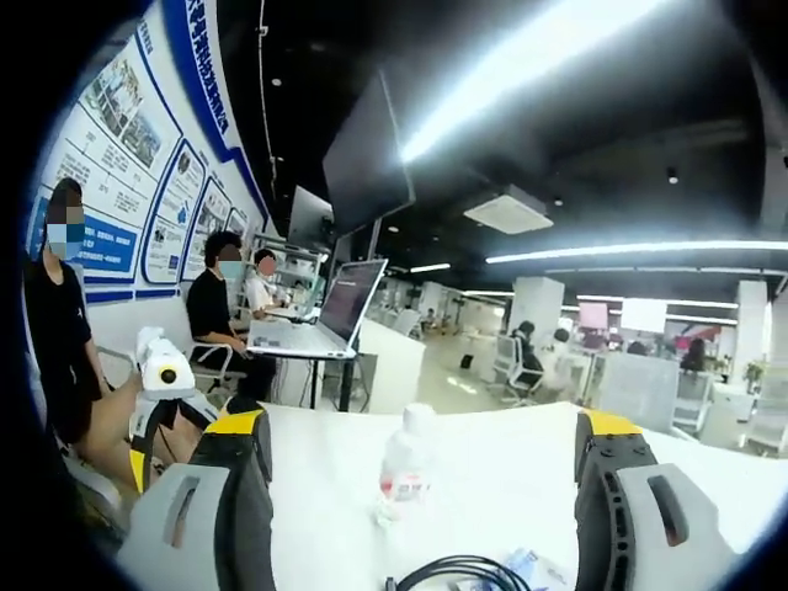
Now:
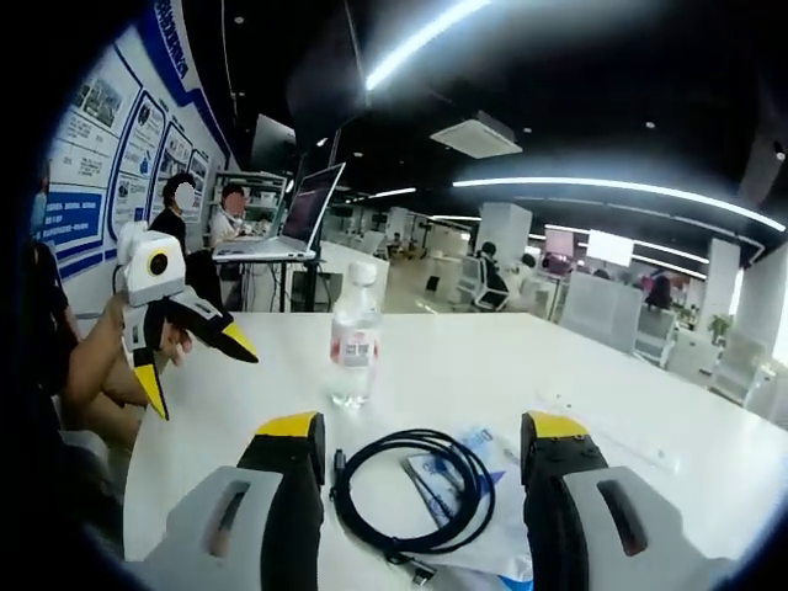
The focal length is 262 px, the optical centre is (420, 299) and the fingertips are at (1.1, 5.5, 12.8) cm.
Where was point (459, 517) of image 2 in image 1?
out of view
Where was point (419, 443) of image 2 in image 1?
[466, 570]
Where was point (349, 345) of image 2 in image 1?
[402, 484]
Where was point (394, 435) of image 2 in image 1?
[441, 561]
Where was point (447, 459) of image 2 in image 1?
[493, 582]
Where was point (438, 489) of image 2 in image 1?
out of view
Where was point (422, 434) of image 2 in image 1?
[469, 559]
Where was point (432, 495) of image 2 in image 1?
out of view
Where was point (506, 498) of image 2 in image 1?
out of view
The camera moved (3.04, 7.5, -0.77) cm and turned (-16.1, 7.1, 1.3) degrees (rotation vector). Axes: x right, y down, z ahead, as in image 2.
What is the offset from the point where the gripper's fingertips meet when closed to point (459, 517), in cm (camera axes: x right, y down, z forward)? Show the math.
Match in image 1: out of view, so can't triangulate
Estimated depth ≈ 15.5 cm
Right of the camera ≈ 3.1 cm
Down from the camera ≈ 17.7 cm
From the fingertips = (right, down, depth) − fingertips = (3.1, 17.7, 15.5) − (1.1, 5.5, 12.8) = (2.0, 12.2, 2.7) cm
Between the fingers? no
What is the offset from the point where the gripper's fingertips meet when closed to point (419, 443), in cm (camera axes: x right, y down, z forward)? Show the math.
Match in image 1: (466, 570)
Lens distortion: too large to triangulate
Estimated depth ≈ 24.1 cm
Right of the camera ≈ -0.2 cm
Down from the camera ≈ 15.0 cm
From the fingertips = (right, down, depth) − fingertips = (-0.2, 15.0, 24.1) − (1.1, 5.5, 12.8) = (-1.3, 9.5, 11.3) cm
Between the fingers? no
